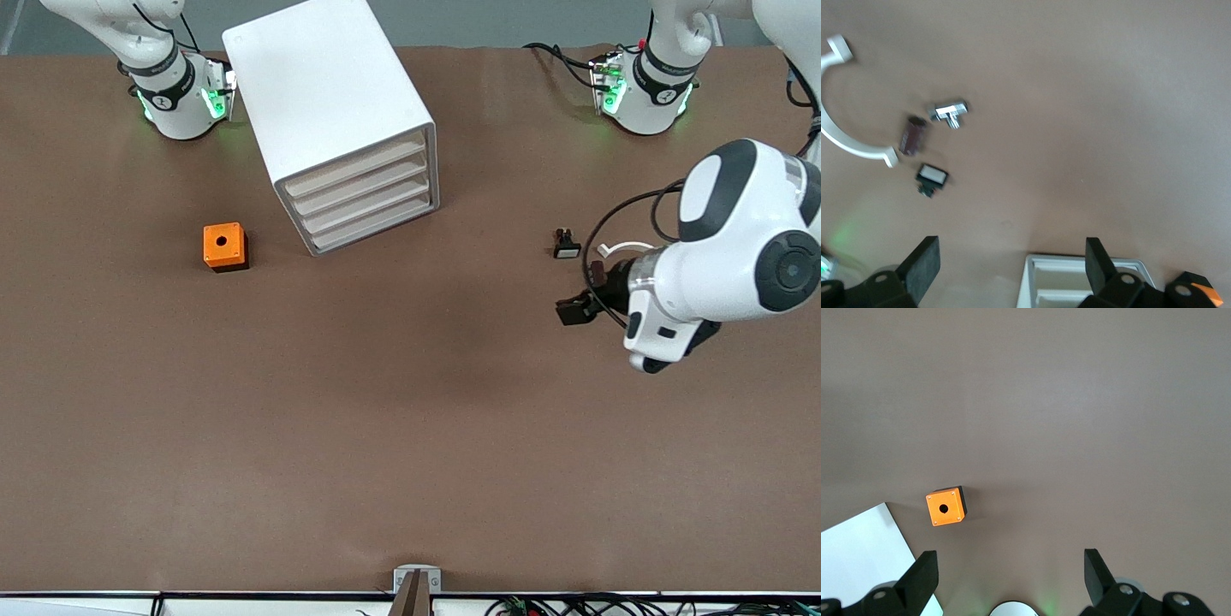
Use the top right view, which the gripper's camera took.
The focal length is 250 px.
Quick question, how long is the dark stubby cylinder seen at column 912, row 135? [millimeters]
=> 65 mm
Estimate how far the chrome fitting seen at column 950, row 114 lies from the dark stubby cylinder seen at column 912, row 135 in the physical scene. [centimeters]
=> 7.0 cm
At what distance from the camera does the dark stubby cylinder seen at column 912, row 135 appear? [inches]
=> 15.3 in
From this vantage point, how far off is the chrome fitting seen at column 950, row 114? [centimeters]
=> 37.8 cm
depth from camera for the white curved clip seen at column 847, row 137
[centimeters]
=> 40.9 cm
